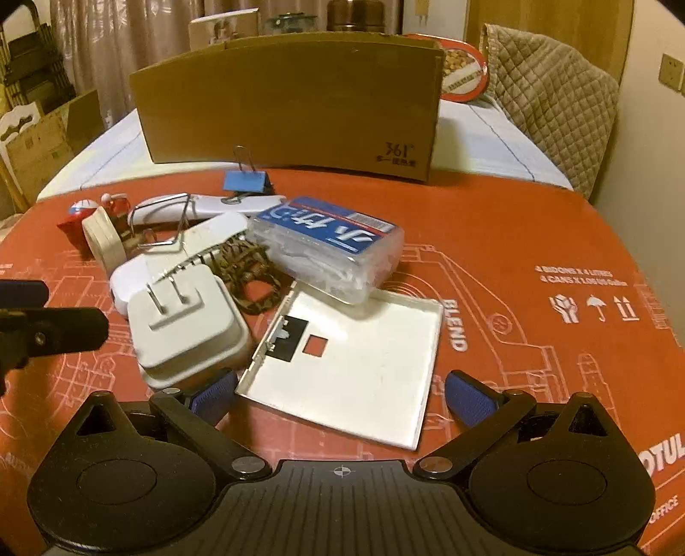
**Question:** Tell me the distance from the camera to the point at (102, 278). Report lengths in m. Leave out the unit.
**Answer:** 0.209

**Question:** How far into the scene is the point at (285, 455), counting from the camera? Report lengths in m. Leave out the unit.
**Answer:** 0.133

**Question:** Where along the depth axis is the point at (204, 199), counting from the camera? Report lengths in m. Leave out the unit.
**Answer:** 0.247

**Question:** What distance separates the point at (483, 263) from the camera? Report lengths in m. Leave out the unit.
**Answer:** 0.217

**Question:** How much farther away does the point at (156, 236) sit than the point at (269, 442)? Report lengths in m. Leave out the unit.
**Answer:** 0.101

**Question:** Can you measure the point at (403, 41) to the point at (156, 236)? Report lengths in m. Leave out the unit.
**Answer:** 0.399

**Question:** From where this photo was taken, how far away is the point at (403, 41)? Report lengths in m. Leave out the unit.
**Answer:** 0.333

